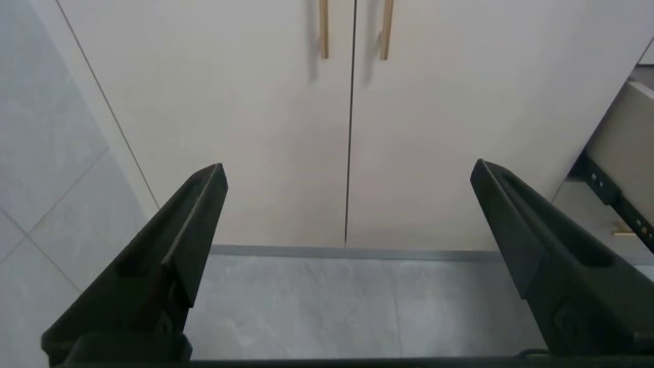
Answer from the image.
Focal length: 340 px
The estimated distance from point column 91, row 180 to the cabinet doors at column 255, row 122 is 30.5 centimetres.
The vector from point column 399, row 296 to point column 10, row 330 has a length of 70.4 centimetres.
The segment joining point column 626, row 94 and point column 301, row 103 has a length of 49.8 centimetres.
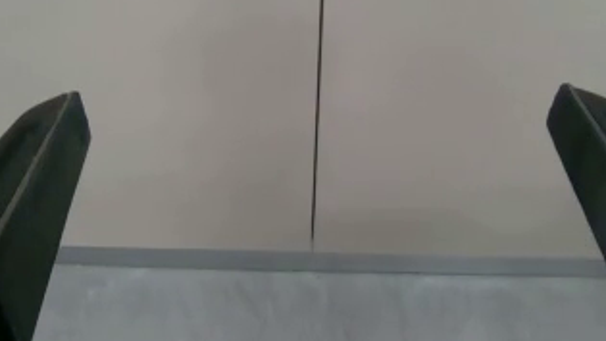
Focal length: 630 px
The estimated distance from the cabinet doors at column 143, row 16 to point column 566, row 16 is 37.6 centimetres.
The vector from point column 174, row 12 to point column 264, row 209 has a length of 27.1 centimetres.
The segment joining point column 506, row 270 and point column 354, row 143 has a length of 35.7 centimetres.
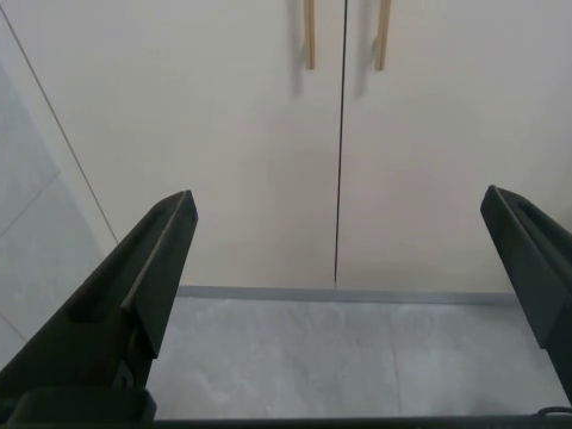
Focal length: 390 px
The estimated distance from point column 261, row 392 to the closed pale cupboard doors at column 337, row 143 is 49.8 centimetres.
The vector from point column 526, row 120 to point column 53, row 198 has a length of 70.7 centimetres.
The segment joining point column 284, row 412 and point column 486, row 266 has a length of 46.7 centimetres.
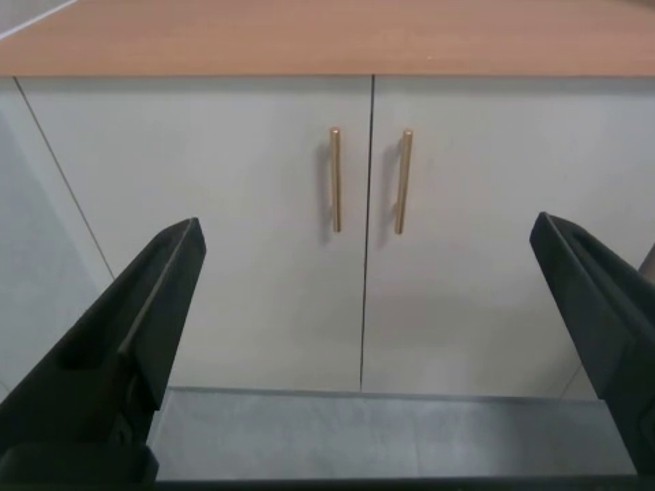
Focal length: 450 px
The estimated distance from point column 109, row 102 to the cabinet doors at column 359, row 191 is 31.8 centimetres.
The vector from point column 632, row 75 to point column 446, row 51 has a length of 19.8 centimetres.
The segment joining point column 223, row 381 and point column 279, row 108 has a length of 60.9 centimetres.
